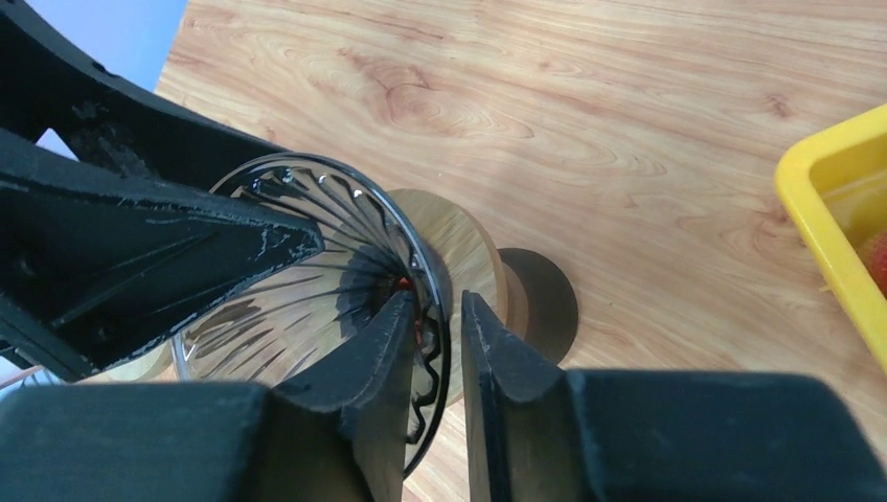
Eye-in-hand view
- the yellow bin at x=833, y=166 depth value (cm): 20
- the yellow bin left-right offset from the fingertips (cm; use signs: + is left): -18
